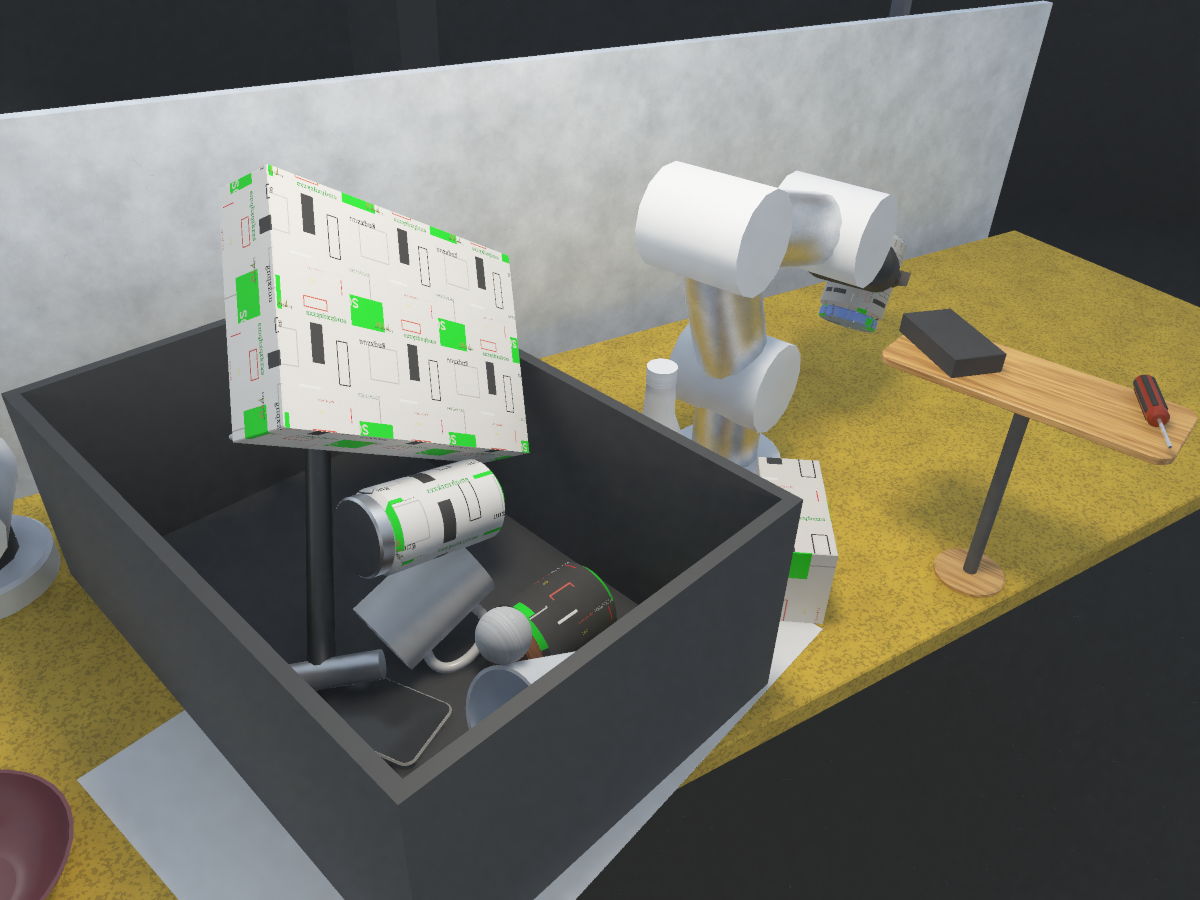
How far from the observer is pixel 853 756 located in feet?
5.714

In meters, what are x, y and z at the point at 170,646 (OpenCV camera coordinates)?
(-0.355, 0.162, 0.788)

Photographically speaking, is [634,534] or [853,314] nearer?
[634,534]

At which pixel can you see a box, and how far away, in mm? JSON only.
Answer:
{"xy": [364, 328], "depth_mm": 754}

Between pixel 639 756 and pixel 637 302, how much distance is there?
908 millimetres

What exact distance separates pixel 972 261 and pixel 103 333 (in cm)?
141.5

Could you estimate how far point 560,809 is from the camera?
2.252 feet

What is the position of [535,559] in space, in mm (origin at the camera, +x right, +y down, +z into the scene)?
(-70, 118, 1028)

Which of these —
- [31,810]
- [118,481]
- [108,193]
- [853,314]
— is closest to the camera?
[31,810]

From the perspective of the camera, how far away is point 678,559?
2.949ft

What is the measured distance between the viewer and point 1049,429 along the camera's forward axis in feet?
4.190

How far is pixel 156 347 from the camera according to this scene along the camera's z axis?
0.943 metres

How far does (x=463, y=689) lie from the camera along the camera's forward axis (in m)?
0.878

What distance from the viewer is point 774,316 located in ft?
5.008

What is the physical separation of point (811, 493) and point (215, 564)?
0.630 metres

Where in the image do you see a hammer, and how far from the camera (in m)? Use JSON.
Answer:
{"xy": [321, 591], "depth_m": 0.878}

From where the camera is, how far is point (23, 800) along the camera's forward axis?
0.747m

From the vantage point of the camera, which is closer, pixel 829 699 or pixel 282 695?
pixel 282 695

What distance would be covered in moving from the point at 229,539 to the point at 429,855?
0.569m
